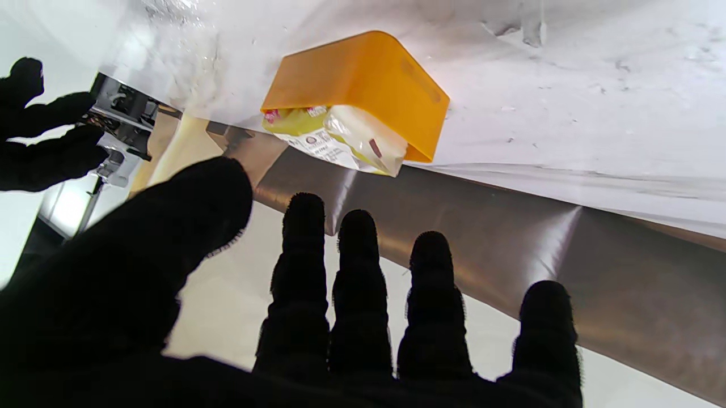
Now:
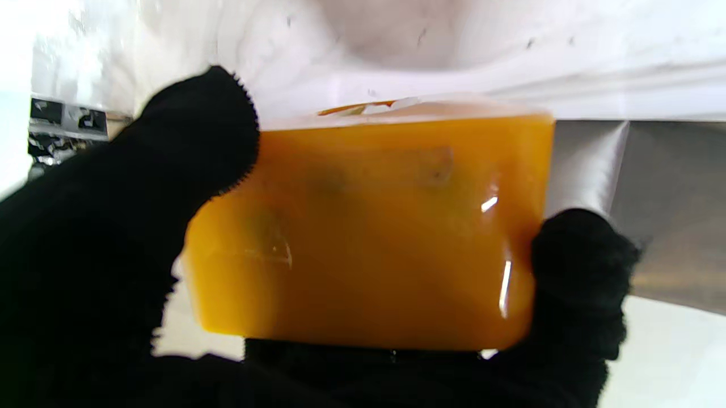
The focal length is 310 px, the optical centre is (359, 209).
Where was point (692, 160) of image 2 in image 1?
[622, 244]
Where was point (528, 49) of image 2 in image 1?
[509, 143]
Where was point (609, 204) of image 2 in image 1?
[559, 265]
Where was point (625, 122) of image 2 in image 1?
[579, 206]
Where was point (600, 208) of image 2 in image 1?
[552, 267]
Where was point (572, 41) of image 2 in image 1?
[535, 145]
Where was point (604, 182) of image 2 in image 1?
[557, 247]
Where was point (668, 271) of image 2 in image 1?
[594, 325]
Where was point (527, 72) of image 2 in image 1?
[509, 156]
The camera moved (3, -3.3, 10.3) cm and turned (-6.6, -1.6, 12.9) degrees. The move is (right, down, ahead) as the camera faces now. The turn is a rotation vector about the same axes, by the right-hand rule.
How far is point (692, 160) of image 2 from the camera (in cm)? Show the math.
Same point in image 1: (622, 244)
Lens distortion: too large to triangulate
Depth: about 31.9 cm
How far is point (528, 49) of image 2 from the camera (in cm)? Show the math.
Same point in image 1: (509, 143)
Lens distortion: small
Corrected for the turn = (509, 143) rotated by (6.6, 1.6, -12.9) degrees = (502, 69)
Parallax in x = 502 - 528 = -26 px
Pixels from centre = 502 - 359 = 143 px
Depth = (focal length * move right - pixels from centre * move ahead) / parallax = (310 * 3 - 143 * 10.3) / (-26) = (930 - 1472.9) / (-26) = -542.9 / (-26) = 20.9 cm
